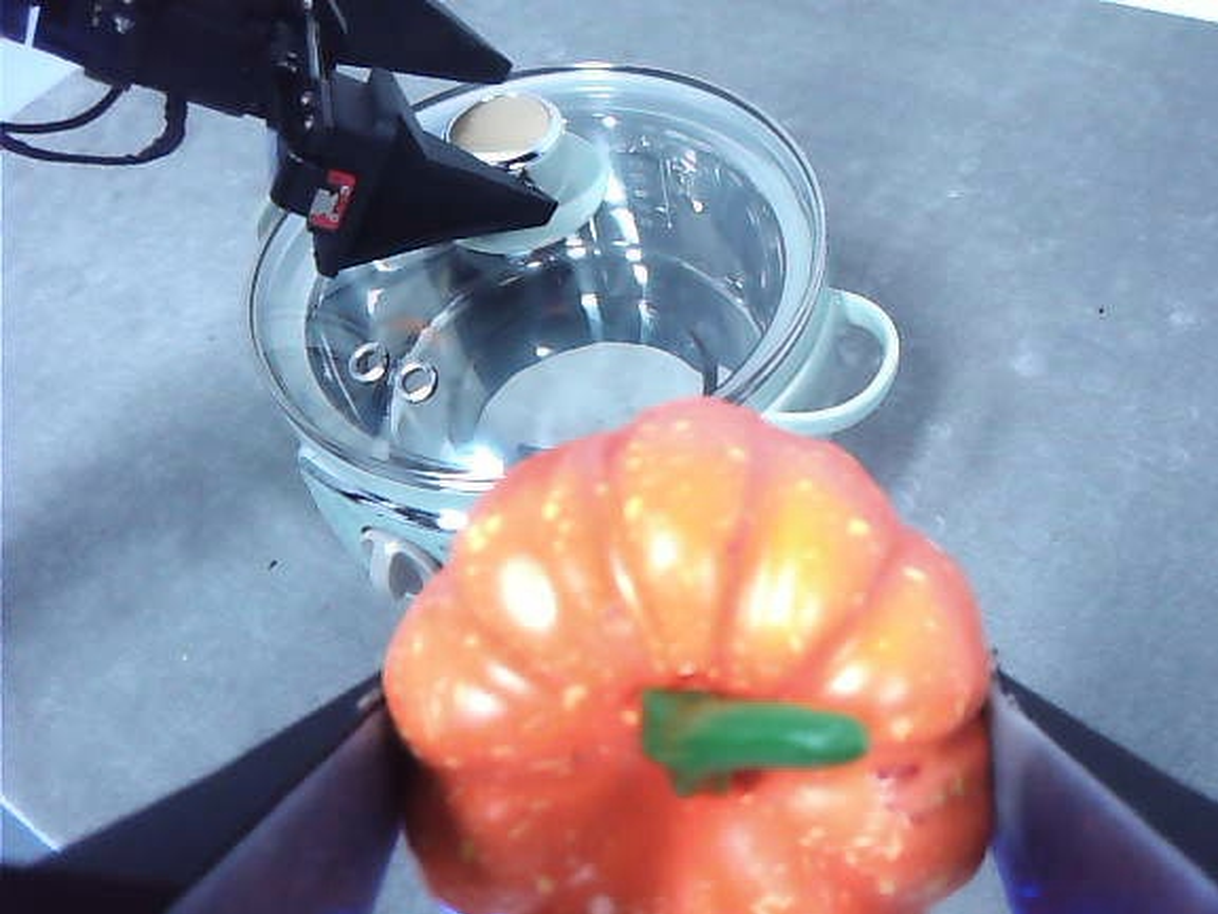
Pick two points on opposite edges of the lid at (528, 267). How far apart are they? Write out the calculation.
Actual size ≈ 24.1 cm
Edges: (258, 354), (810, 178)
Size in pixels = √((810 − 258)² + (354 − 178)²) = 579 px
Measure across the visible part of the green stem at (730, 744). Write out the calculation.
Actual size ≈ 2.2 cm
Edges: (643, 740), (865, 752)
Size in pixels = √((865 − 643)² + (752 − 740)²) = 222 px
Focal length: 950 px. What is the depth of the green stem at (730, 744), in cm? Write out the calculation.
Distance from the camera = focal length × actual size / size in pixels = 950 × 2.2 / 222 = 9.4 cm
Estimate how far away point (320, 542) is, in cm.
49.5
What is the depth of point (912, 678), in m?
0.096
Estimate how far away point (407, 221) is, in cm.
34.2
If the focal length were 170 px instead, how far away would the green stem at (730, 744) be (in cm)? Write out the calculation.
Distance from the camera = focal length × actual size / size in pixels = 170 × 2.2 / 222 = 1.7 cm
